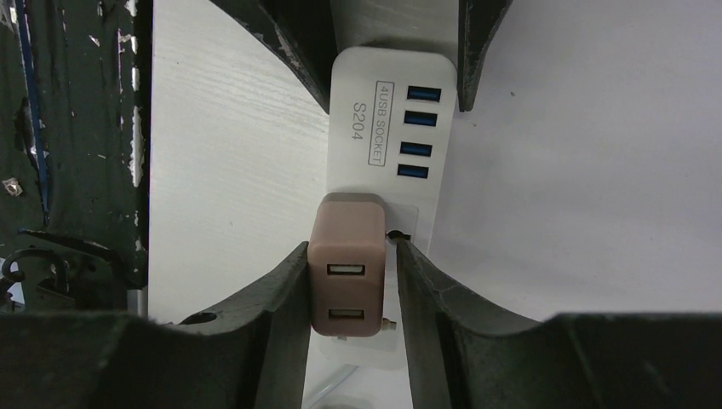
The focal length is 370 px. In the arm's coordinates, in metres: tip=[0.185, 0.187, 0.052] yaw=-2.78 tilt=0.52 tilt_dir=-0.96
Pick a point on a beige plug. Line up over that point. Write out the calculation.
Beige plug: at (346, 244)
Where the gripper would land: (355, 247)
Gap right in the image ≈ 0.002 m
Gap up in the image ≈ 0.015 m
Image right, in the arm's axes = (cos(yaw), sin(yaw)) = (cos(-2.78), sin(-2.78)) = (-0.935, -0.354)
Image up, in the arm's axes = (-sin(yaw), cos(yaw)) = (0.354, -0.935)
Move = gap right * image right + gap up * image up = 0.002 * (-0.935, -0.354) + 0.015 * (0.354, -0.935) = (0.003, -0.015) m
Goal = tip + move = (0.185, 0.187) + (0.003, -0.015) = (0.188, 0.172) m
Length of the move = sqrt(0.003^2 + (-0.015)^2) = 0.015 m
Lined up to begin with (within 0.02 m)? 0.015 < 0.02, so yes
